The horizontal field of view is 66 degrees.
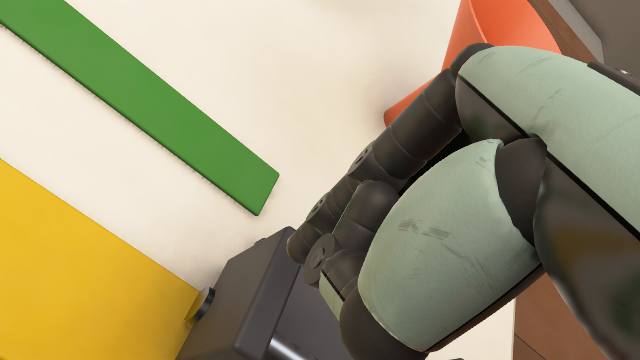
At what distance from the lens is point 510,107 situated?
3.35 inches

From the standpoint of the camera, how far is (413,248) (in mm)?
81

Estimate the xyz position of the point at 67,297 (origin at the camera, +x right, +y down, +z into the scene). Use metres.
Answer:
(-0.088, 0.041, 0.171)

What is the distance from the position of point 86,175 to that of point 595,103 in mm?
182

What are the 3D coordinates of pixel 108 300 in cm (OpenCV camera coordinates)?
(-7.7, 4.4, 17.9)

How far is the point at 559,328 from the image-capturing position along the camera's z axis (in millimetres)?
418

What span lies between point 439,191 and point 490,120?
20mm

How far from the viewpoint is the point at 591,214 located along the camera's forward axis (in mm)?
61

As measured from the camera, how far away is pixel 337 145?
0.296 meters

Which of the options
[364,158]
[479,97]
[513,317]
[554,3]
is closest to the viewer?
[479,97]

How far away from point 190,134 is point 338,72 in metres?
0.131

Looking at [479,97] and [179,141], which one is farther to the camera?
[179,141]

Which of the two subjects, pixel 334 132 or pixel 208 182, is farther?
pixel 334 132

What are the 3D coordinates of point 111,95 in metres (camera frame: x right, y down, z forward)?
(-0.091, -0.037, 0.213)

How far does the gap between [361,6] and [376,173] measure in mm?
279

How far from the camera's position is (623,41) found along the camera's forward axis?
1.732m

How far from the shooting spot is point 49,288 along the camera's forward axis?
0.169 m

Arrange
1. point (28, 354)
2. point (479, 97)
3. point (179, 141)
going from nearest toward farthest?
point (479, 97) → point (28, 354) → point (179, 141)

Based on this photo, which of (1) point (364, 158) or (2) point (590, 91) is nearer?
(2) point (590, 91)

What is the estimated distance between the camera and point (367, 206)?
12.0 centimetres

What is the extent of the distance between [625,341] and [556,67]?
0.049 m

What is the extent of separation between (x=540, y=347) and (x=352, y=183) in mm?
330

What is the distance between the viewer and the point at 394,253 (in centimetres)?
8.4
